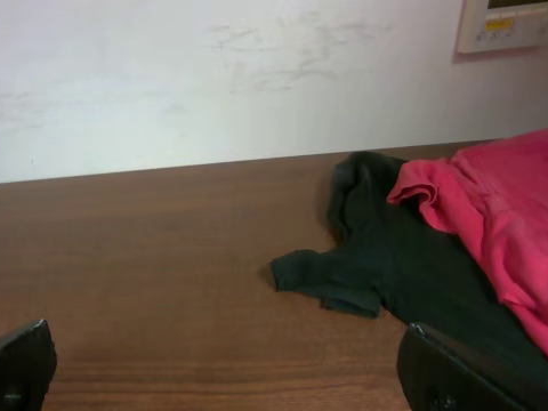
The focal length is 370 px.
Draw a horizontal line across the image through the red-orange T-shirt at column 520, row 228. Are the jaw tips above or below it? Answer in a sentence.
In the image, the jaw tips are below the red-orange T-shirt at column 520, row 228.
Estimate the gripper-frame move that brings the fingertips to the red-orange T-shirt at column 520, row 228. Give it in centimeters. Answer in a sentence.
It's 28.0 centimeters to the right, 9.6 centimeters down and 24.0 centimeters forward in the gripper's frame.
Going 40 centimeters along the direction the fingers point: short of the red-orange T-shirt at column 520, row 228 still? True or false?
False.
